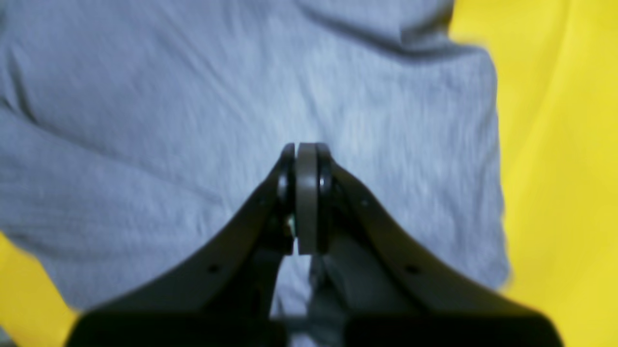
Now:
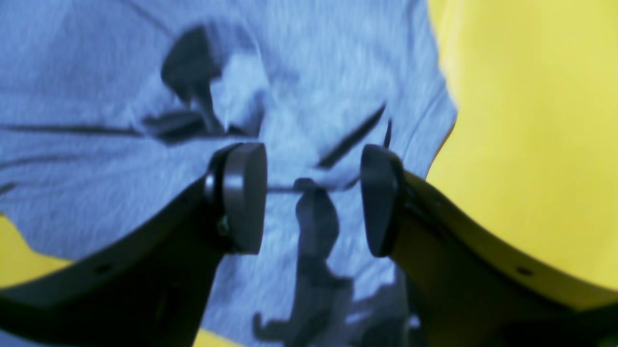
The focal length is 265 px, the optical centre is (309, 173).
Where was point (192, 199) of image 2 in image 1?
on the gripper
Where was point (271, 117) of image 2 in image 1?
hidden
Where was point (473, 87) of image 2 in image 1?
[530, 249]
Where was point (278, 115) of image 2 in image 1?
hidden
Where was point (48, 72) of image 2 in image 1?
[106, 119]
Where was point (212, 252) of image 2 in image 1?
on the gripper
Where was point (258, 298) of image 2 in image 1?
out of view
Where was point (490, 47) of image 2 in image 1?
[555, 211]
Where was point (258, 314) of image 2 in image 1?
out of view
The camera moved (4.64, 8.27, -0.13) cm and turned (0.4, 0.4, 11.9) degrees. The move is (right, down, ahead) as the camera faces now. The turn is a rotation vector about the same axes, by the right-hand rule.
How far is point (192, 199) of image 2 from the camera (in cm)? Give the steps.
Same point in image 1: it moves with the camera, so can't triangulate
Estimated depth ≈ 8.2 cm
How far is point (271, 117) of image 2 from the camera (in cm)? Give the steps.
Same point in image 1: hidden, so can't triangulate
Estimated depth ≈ 19.7 cm
